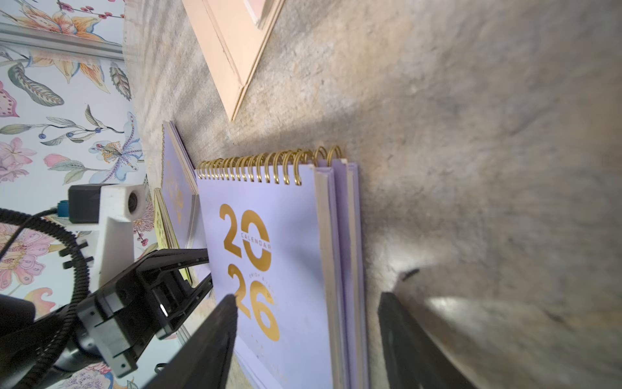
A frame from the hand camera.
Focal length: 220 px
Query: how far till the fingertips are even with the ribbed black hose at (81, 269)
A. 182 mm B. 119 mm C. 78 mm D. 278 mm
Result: C
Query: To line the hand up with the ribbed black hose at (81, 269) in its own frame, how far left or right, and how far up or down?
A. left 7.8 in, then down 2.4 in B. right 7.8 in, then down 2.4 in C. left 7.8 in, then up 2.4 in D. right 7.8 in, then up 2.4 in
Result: A
